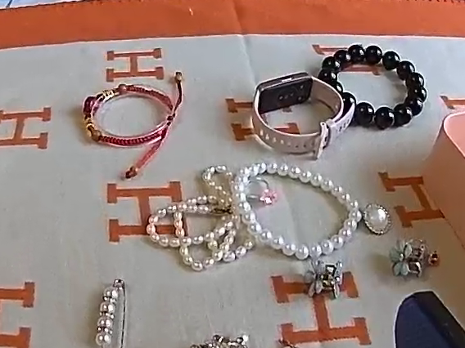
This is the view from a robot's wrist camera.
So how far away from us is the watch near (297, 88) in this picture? 14in
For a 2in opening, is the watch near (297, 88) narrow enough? No
